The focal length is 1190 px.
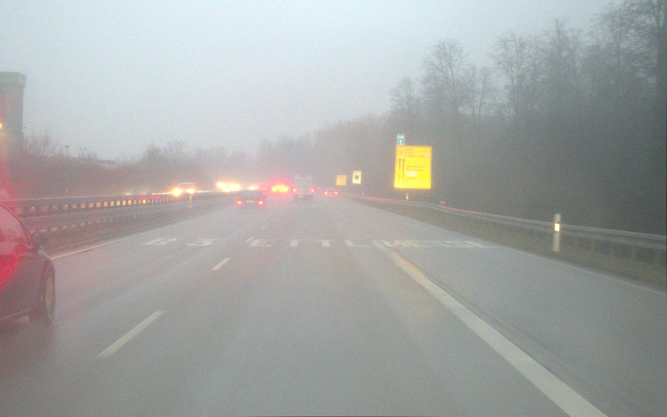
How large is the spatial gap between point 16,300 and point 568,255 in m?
20.6

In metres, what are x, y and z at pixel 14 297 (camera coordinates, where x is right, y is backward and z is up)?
(-2.99, -11.24, -0.88)

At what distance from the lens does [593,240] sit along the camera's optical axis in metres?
29.7

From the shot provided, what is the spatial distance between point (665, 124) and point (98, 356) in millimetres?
54639

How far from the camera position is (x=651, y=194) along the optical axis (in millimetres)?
39757

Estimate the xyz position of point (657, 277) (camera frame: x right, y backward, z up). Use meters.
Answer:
(5.59, -20.41, -1.25)

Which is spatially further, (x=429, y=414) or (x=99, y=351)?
(x=99, y=351)

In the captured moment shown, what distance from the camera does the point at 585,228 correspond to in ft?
97.6

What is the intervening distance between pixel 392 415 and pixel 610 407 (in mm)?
1637

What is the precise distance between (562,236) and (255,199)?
40.4 metres

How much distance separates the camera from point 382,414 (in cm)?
800

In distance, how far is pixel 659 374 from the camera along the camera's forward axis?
9.87 metres

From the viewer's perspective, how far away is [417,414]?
26.1 feet

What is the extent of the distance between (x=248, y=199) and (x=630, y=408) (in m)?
60.9

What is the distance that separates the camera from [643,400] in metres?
8.70

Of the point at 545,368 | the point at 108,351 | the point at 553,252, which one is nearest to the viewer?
the point at 545,368

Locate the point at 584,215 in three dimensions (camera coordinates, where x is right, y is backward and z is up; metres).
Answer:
(6.30, -29.60, -0.29)

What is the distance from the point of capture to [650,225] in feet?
128

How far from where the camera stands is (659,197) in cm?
3939

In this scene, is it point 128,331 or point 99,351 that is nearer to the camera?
point 99,351

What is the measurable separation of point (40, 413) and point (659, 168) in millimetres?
57140

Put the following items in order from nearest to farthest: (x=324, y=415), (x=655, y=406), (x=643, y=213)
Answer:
(x=324, y=415) → (x=655, y=406) → (x=643, y=213)

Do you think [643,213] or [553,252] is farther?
[643,213]
